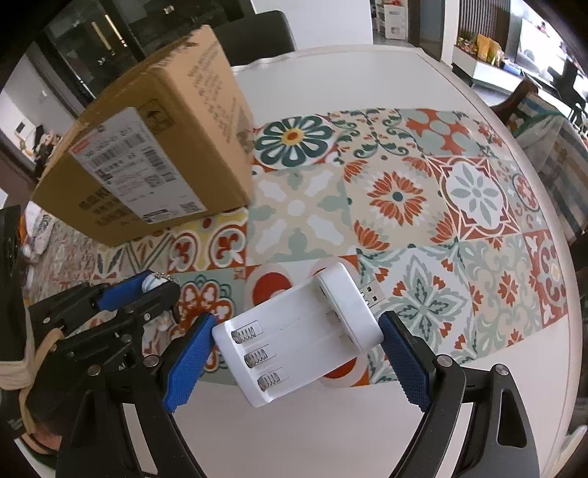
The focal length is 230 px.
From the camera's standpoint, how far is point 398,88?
249 mm

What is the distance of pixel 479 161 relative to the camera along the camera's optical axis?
0.180 metres

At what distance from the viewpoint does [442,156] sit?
192mm

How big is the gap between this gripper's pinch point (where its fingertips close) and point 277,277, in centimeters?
5.7

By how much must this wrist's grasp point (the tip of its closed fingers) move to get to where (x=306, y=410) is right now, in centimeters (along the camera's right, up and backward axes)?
(0.6, -7.9, -0.9)

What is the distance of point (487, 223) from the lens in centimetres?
15.7

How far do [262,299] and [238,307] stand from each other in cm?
2.3

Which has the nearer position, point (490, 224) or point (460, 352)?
point (460, 352)

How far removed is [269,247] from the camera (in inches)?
7.52

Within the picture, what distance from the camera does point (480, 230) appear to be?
0.157 m

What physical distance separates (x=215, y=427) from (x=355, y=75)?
488 mm

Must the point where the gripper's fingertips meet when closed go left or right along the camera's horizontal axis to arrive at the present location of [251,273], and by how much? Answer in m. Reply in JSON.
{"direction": "left", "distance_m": 0.040}

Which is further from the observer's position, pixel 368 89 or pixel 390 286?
pixel 368 89

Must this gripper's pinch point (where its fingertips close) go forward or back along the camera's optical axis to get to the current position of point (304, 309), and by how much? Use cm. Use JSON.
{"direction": "back", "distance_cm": 1.8}

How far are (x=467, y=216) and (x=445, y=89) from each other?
10.27 inches

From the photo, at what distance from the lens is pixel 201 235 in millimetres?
212

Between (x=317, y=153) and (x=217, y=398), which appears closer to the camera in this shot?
(x=217, y=398)

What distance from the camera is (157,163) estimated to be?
0.439 feet

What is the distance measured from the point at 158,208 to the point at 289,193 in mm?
129

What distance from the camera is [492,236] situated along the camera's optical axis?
152 mm

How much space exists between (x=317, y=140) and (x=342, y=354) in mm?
215

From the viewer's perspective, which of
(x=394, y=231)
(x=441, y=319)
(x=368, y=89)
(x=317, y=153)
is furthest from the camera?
(x=368, y=89)

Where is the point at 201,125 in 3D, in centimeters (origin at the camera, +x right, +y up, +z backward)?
(-6.2, 8.2, -11.9)

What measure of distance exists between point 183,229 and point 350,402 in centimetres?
22.6

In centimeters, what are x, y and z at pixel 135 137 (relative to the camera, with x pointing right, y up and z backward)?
(-10.6, 7.6, -10.6)

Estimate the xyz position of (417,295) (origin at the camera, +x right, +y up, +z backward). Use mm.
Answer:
(91, -32, -153)

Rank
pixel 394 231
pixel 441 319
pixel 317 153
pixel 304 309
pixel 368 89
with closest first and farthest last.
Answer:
pixel 304 309, pixel 441 319, pixel 394 231, pixel 317 153, pixel 368 89
